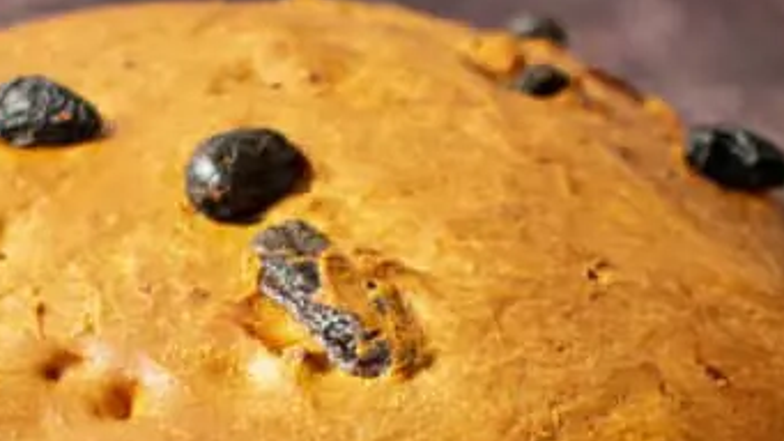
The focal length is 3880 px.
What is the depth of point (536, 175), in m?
0.559
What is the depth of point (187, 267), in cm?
53.9
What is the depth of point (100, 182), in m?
0.554
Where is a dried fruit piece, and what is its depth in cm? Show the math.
Location: (336, 299)
Opposite edges: (263, 230), (410, 368)
Span in pixels = sqrt((410 - 263)^2 + (368 - 230)^2) = 202 px
True span ≈ 2.8 cm
Depth = focal length * true span / span in pixels = 3880 * 2.8 / 202 = 53.8 cm
